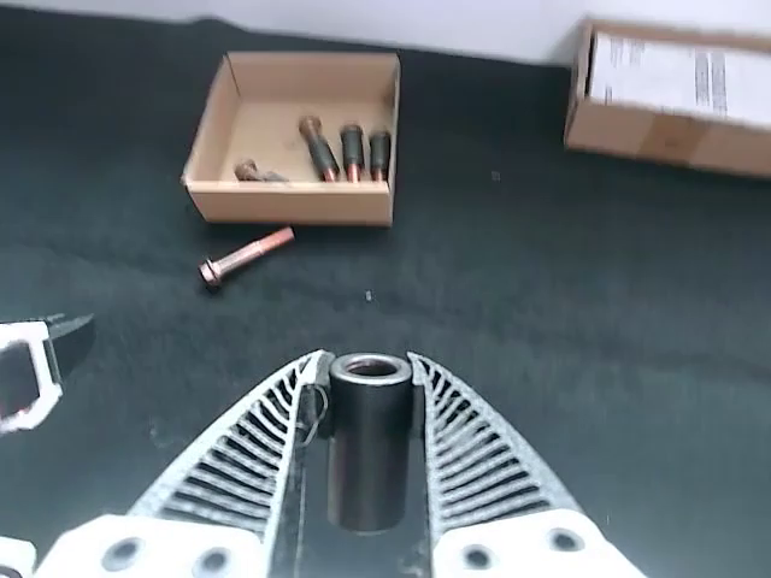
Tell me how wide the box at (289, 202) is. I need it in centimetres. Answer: 16.6 centimetres
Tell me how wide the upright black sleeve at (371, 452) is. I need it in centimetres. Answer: 1.8 centimetres
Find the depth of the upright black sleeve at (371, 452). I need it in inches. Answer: 4.9 inches
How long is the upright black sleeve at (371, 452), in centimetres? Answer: 4.1 centimetres
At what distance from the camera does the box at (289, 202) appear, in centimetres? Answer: 42.4 centimetres
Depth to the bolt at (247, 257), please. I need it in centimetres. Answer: 42.1 centimetres
